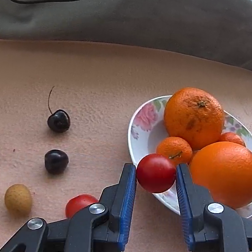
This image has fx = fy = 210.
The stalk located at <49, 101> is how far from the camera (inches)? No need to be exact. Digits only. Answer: 9
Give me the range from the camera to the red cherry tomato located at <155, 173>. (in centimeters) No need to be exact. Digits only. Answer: 12
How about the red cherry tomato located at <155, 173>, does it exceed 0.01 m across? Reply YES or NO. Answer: YES.
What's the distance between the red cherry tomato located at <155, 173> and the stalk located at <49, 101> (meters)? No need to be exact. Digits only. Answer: 0.18
